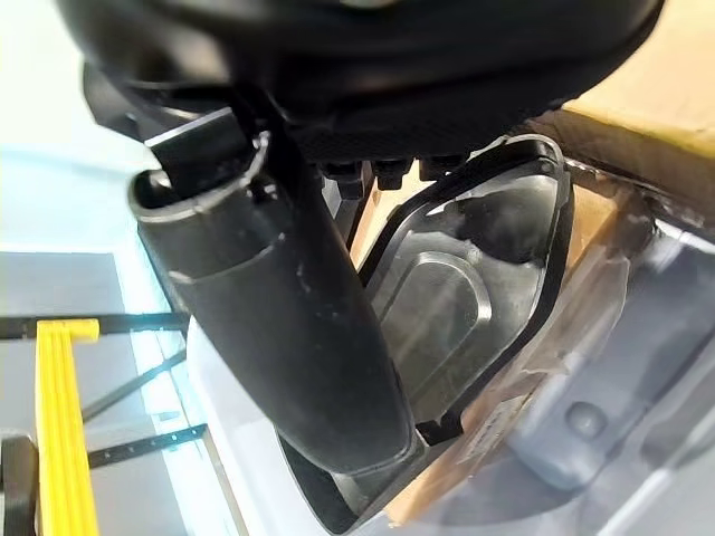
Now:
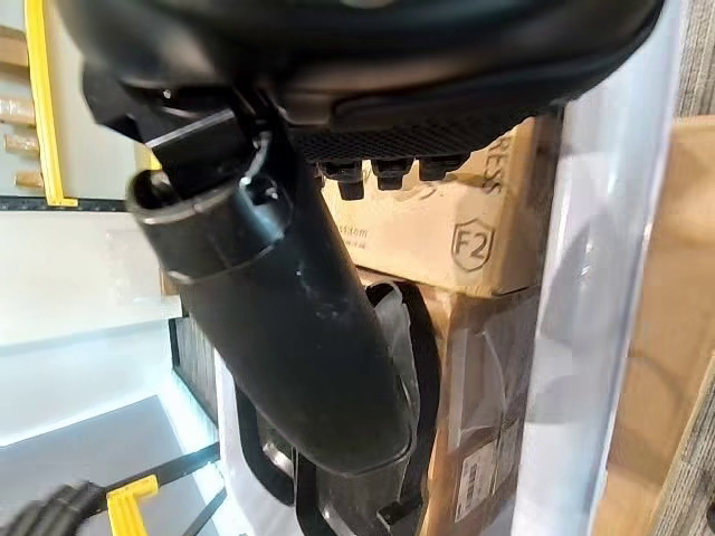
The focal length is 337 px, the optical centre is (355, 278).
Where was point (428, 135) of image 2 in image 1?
on the gripper
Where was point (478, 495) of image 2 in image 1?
[485, 443]
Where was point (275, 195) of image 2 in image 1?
on the gripper
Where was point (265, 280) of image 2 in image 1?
on the gripper
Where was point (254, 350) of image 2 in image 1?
on the gripper
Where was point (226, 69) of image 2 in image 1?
on the gripper
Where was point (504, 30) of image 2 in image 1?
on the gripper
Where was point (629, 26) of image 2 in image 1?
on the gripper
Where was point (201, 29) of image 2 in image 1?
on the gripper
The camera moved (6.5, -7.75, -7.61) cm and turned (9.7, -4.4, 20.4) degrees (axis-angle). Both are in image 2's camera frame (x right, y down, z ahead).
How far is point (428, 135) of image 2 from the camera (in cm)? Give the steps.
Same point in image 1: it moves with the camera, so can't triangulate
Estimated depth ≈ 6.4 cm
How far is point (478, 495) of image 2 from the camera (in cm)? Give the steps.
Same point in image 1: (485, 443)
Lens distortion: small
Without the rotation = (485, 443) rotated by (-9.7, 4.4, -20.4) degrees = (597, 457)
Parallax in x = 597 - 478 = 119 px
Pixels from centre = 597 - 355 = 242 px
Depth = (focal length · move right - pixels from centre · move ahead) / parallax = (337 · 6.5 - 242 · (-7.61)) / 119 = (2190.5 - (-1841.62)) / 119 = 4032.12 / 119 = 33.9 cm
